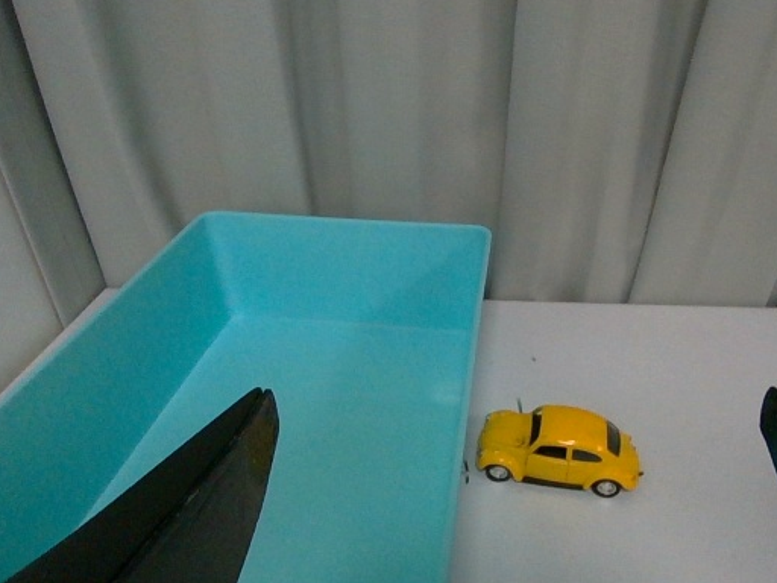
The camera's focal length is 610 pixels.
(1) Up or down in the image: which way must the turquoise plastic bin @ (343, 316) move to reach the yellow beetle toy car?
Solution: Down.
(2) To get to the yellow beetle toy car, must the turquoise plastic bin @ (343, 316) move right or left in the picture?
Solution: Right.
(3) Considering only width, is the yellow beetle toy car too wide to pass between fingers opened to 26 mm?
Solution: Yes.
